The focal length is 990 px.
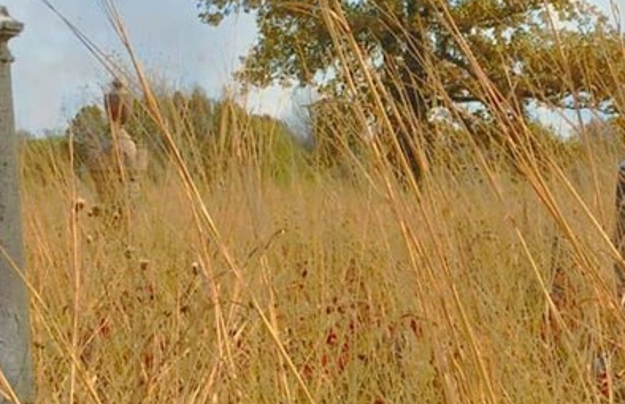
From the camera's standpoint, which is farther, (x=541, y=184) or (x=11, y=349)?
(x=11, y=349)

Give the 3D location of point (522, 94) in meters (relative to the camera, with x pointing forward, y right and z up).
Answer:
(17.03, 3.67, 1.89)

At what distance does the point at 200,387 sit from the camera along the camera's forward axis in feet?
6.21

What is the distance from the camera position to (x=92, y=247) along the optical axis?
462cm

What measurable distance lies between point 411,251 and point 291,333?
6.16 feet

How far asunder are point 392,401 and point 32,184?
494 centimetres

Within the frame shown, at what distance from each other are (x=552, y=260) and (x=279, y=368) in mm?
1832

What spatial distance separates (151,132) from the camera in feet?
25.1

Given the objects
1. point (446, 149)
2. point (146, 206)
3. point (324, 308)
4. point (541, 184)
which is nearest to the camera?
point (541, 184)

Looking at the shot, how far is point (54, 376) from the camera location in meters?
3.23

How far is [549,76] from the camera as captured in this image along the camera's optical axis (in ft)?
51.0

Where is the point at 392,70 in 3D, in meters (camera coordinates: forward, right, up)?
(2.84, 0.23, 0.38)

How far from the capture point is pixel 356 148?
7.72 meters

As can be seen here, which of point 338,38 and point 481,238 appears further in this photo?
point 481,238

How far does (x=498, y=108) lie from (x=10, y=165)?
1.11 meters

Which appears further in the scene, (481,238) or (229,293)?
(481,238)

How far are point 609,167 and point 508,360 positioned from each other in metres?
1.60

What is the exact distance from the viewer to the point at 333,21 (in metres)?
1.67

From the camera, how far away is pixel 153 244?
529cm

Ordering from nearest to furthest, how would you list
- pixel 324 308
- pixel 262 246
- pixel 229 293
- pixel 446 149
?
1. pixel 262 246
2. pixel 229 293
3. pixel 324 308
4. pixel 446 149

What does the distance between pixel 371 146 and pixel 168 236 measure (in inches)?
150

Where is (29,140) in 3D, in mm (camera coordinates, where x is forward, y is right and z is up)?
(9591, -2612, 582)

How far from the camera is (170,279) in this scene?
4.74 meters
